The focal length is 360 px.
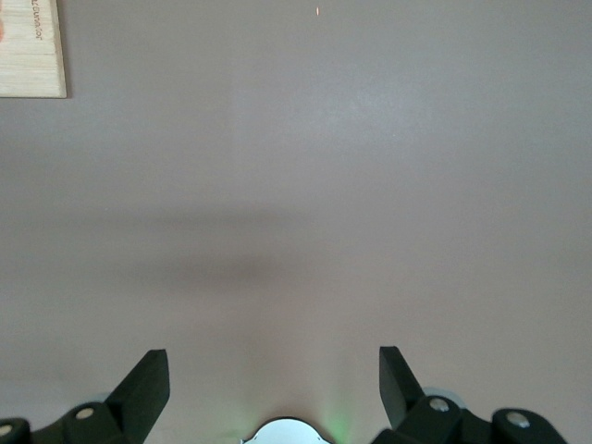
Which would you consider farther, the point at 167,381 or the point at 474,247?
the point at 474,247

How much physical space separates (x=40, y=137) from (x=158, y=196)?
0.724ft

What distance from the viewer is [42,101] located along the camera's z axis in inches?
23.31

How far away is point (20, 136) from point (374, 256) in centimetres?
64.4

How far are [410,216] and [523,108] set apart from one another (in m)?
0.254

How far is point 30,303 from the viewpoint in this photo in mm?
667

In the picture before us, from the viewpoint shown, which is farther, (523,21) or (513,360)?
(513,360)

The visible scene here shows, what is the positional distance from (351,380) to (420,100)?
1.730ft

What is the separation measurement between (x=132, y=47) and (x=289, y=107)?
0.270 metres

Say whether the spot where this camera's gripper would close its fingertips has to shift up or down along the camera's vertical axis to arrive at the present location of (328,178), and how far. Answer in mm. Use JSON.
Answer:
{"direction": "up", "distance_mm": 136}

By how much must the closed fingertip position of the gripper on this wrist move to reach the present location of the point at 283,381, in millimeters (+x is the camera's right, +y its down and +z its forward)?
(-18, 248, 530)

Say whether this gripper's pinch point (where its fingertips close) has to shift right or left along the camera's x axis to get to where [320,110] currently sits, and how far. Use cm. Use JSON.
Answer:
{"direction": "right", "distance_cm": 4.7}

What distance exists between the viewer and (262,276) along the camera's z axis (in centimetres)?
65.0

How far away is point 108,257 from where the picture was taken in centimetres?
64.7

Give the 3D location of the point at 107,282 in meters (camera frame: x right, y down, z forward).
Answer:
(-0.352, 0.109, 0.657)

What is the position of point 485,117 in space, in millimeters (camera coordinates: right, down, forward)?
(310, -177, 589)

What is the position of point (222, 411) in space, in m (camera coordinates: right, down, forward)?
(-0.151, 0.374, 0.709)

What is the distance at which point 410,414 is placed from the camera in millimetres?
105

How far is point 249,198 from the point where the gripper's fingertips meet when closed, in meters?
0.475

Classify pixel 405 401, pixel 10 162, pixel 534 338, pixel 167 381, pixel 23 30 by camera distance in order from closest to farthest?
pixel 405 401 → pixel 167 381 → pixel 23 30 → pixel 10 162 → pixel 534 338

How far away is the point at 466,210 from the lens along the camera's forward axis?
2.038ft

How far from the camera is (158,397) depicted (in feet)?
0.457

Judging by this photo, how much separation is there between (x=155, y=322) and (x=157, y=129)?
35.3cm

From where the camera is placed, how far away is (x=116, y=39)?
0.572 metres

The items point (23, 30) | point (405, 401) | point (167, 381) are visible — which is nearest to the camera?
point (405, 401)

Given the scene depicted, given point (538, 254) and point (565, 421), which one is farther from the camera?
point (565, 421)

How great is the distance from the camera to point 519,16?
55.8 centimetres
